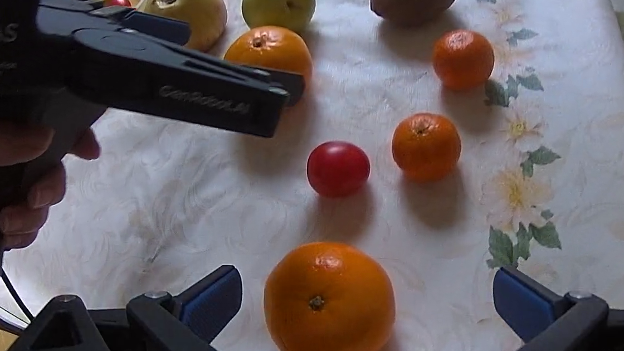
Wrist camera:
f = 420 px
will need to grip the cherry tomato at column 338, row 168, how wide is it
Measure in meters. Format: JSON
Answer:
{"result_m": 0.033}
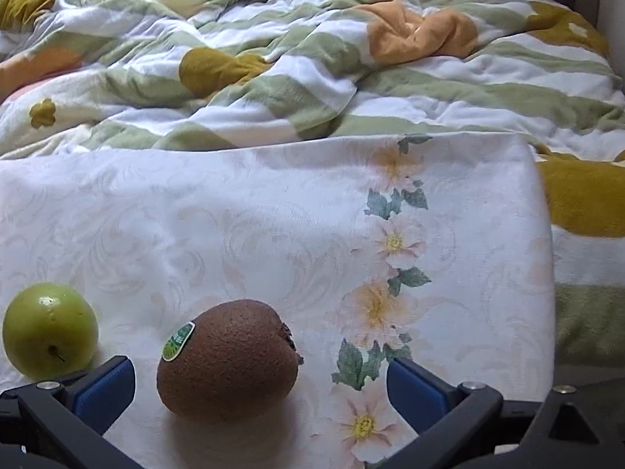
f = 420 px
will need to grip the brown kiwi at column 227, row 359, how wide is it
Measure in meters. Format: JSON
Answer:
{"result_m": 0.063}
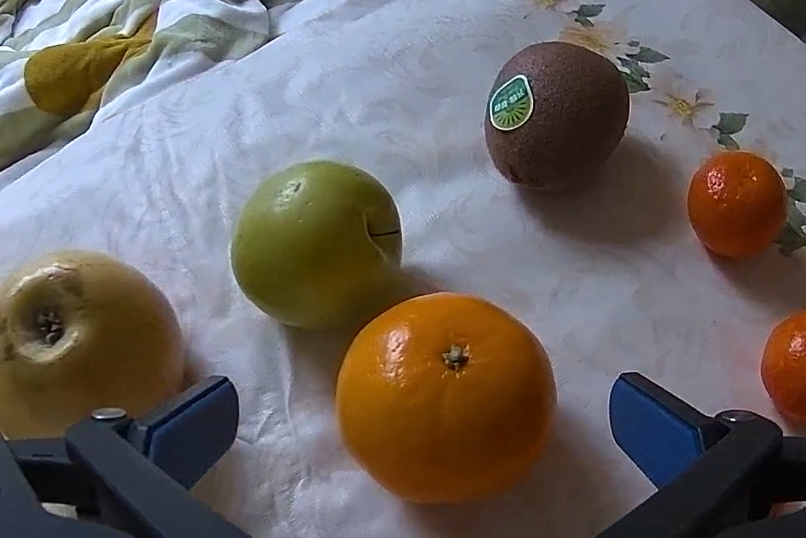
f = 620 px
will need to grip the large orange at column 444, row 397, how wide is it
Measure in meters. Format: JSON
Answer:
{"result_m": 0.056}
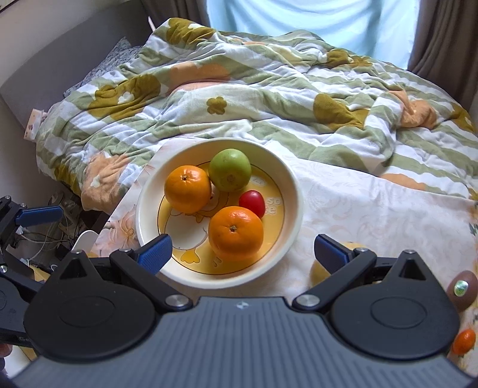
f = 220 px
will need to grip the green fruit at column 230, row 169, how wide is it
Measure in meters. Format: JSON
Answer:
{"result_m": 0.050}
